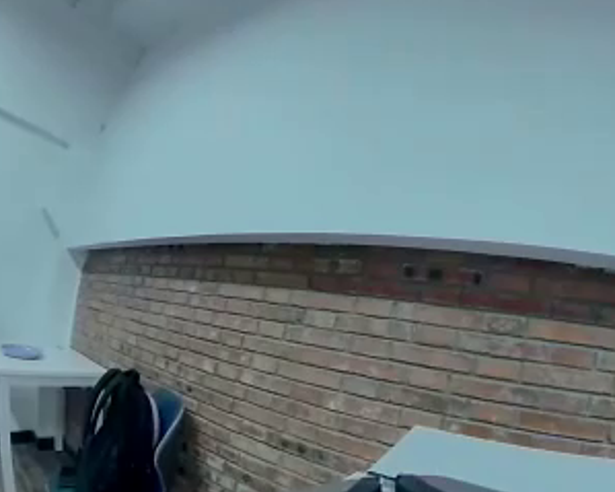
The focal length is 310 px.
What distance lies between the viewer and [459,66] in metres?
0.868

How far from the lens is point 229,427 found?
3.302 ft

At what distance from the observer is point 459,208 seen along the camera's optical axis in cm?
71.1

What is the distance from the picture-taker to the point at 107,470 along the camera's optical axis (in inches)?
33.40

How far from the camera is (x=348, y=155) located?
3.105 feet

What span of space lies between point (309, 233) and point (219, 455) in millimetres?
871

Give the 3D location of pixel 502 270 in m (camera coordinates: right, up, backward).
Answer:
(0.510, -0.044, -0.718)

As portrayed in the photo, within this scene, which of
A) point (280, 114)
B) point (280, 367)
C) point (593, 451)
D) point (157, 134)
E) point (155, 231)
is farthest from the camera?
point (157, 134)

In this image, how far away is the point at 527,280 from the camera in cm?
67.3

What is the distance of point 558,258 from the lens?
0.581 m

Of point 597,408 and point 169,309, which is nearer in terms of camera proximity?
point 597,408

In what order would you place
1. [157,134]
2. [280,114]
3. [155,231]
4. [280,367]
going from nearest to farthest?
[280,367], [280,114], [155,231], [157,134]

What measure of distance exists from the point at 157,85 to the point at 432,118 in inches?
74.48

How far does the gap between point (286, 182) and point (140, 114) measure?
4.976 ft

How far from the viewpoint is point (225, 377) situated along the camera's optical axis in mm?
1085

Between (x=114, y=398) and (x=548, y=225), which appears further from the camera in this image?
(x=114, y=398)

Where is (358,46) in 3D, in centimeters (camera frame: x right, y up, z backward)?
(15.7, 75.4, -112.3)

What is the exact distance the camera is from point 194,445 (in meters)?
1.072

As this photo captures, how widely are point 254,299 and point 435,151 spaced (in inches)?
30.22

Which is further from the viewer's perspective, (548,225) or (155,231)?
(155,231)

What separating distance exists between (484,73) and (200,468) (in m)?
1.688

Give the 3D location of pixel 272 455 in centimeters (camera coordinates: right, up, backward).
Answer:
(-14.5, -67.0, -87.6)

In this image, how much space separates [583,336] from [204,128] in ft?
5.272
